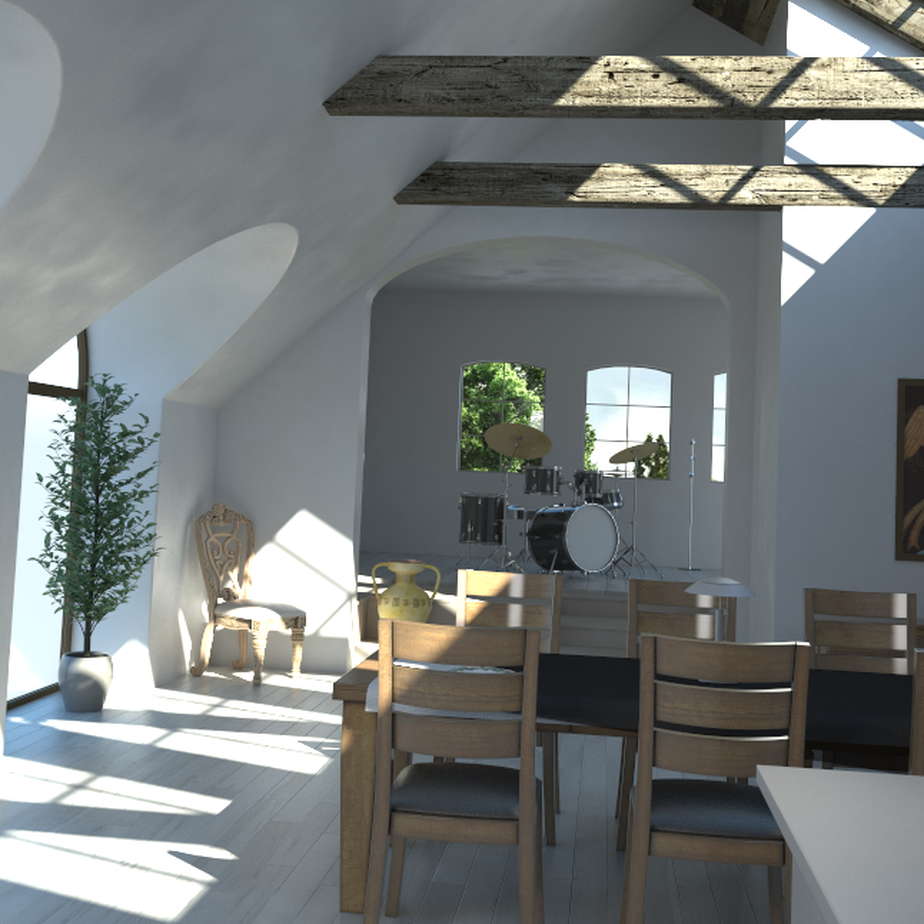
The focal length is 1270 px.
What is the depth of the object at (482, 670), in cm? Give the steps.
Edge pixels: (446, 668), (516, 670)
Real size ~ 23.9 cm
Apparent size = sqrt((516 - 446)**2 + (670 - 668)**2) = 70 px
Depth = focal length * real size / apparent size = 1270 * 23.9 / 70 = 433.6 cm
